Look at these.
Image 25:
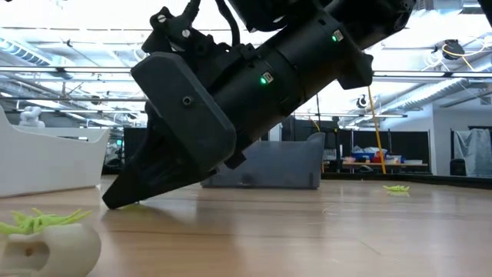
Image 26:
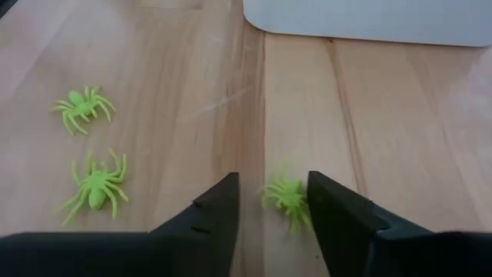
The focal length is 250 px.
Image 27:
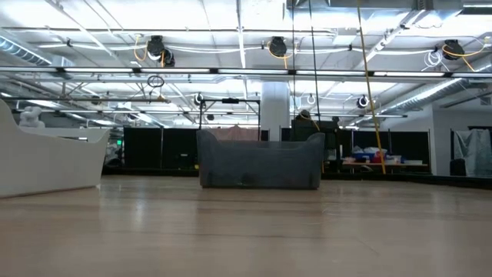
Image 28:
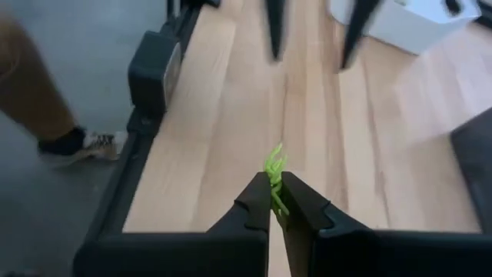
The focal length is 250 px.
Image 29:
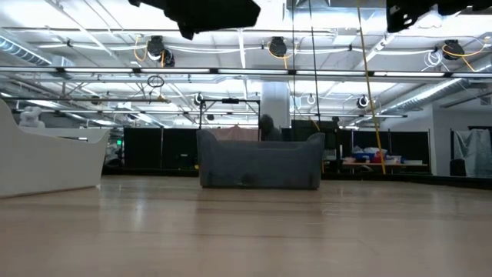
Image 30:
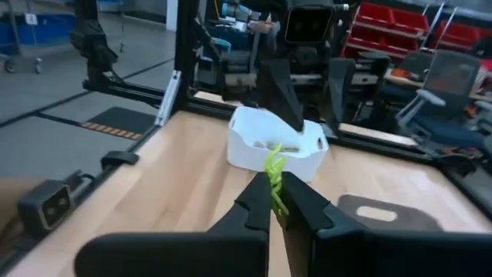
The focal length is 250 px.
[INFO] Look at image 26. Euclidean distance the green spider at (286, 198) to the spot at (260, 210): 0.012 metres.
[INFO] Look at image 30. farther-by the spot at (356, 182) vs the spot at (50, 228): 0.236 metres.
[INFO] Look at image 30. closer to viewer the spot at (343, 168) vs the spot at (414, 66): The spot at (343, 168).
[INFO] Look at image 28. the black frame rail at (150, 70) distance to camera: 0.176 metres.
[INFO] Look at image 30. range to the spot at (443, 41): 3.448 metres.
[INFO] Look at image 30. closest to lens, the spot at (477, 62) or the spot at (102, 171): The spot at (102, 171).
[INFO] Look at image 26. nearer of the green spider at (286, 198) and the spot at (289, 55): The green spider at (286, 198).
